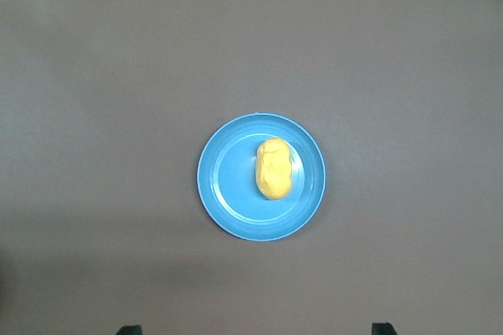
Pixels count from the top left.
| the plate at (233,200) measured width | 19.8 centimetres |
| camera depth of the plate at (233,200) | 60.8 centimetres |
